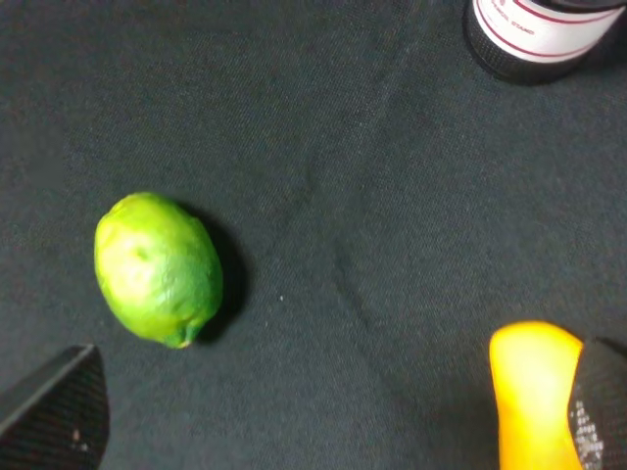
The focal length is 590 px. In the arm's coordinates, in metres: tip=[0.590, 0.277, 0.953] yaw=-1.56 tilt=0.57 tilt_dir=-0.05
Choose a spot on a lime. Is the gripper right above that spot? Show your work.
Lime: pixel (156, 269)
Spot straight below the gripper: (309, 355)
Error right in the picture ≈ -0.078 m
Error up in the picture ≈ 0.044 m
Picture right, in the arm's axes = (cos(yaw), sin(yaw)) = (cos(-1.56), sin(-1.56)) = (0.011, -1.000)
Picture up, in the arm's axes = (-sin(yaw), cos(yaw)) = (1.000, 0.011)
Move = error right × picture right + error up × picture up = -0.078 × (0.011, -1.000) + 0.044 × (1.000, 0.011) = (0.043, 0.078) m
New position = tip + move = (0.590, 0.277) + (0.043, 0.078) = (0.633, 0.355) m
Length of the move = √(0.043² + 0.078²) = 0.089 m
Lined up (within 0.02 m)? 0.089 ≥ 0.02, so no
